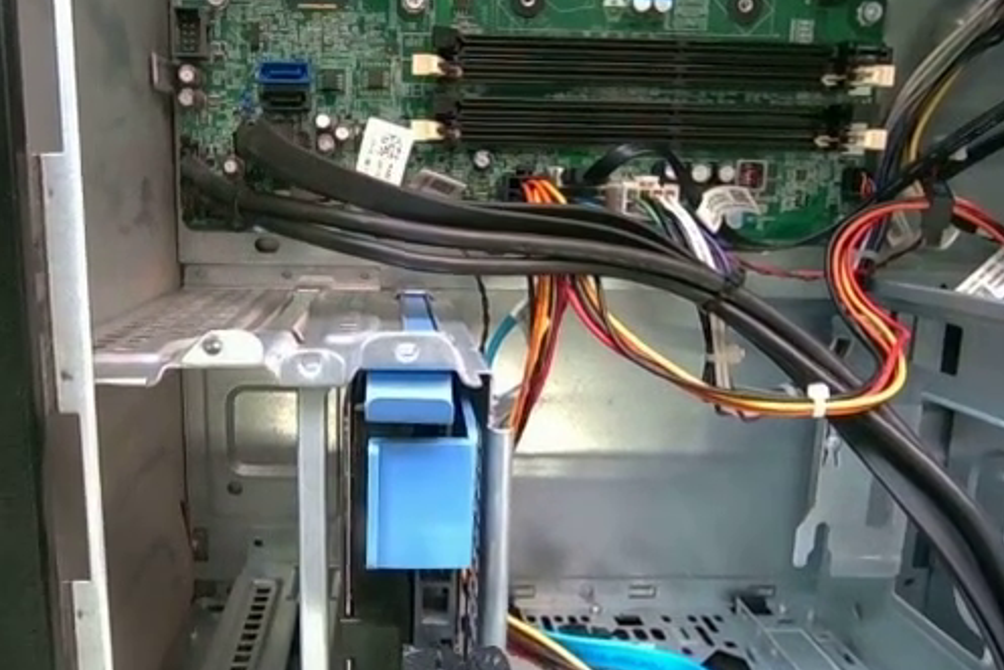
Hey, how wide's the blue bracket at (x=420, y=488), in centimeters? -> Maybe 2.1 cm.
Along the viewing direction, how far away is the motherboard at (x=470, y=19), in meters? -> It's roughly 0.272 m from the lens.
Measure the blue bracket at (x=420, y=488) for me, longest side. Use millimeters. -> That's around 40 mm.
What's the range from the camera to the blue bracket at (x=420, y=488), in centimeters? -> Approximately 15.6 cm.
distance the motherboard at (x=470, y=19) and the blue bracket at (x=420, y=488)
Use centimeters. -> roughly 18.2 cm
